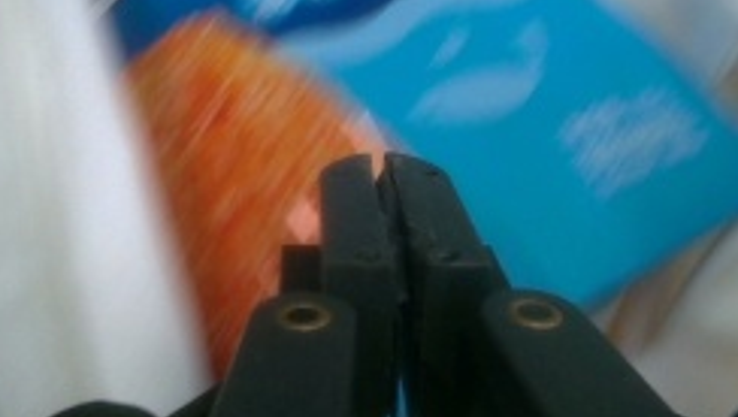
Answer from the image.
Check which of the point at <403, 318> and the packet at <521, 58> is farther from the camera. Don't guess: give "none" if it isn't shown. -> The packet at <521, 58>
quick q: the point at <385, 409> farther from cam than the point at <594, 40>? -> No
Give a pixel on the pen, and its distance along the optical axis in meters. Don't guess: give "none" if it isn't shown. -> none
